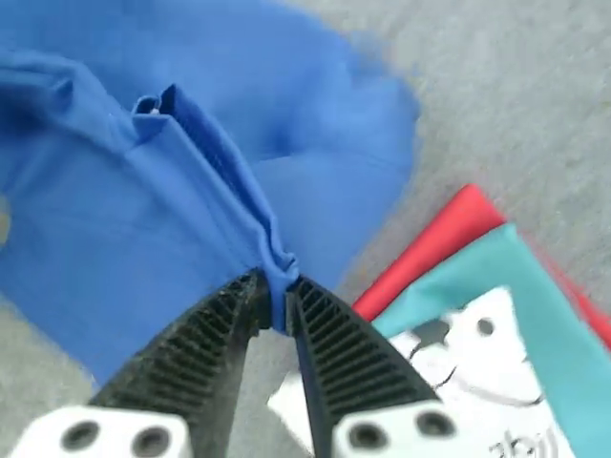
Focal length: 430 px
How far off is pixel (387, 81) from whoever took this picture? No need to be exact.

9 inches

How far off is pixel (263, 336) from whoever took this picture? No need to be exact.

11 inches

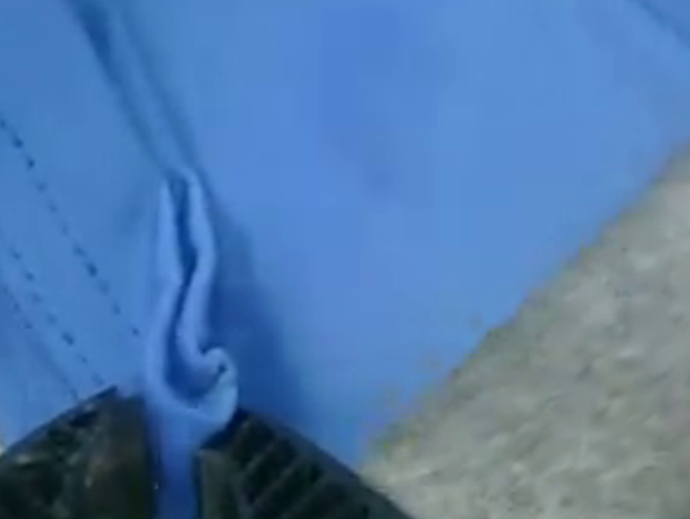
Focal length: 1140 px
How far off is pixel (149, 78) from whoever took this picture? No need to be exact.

5 inches

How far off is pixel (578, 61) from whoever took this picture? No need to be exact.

6 inches

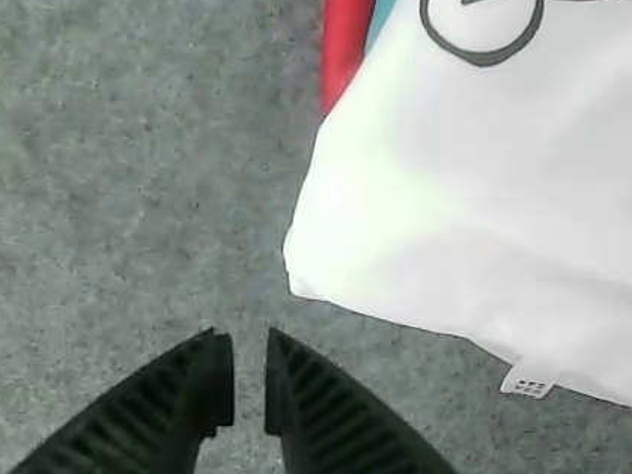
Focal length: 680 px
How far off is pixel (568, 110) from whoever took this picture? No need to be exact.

7 inches

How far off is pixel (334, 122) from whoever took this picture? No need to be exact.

7 inches

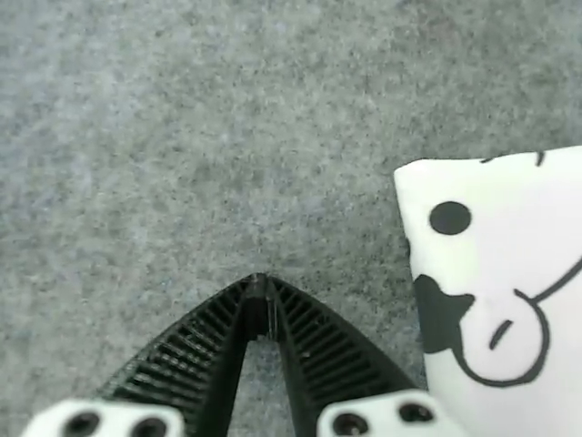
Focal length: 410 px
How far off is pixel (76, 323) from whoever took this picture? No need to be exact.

5 inches

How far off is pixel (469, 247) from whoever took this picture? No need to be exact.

5 inches

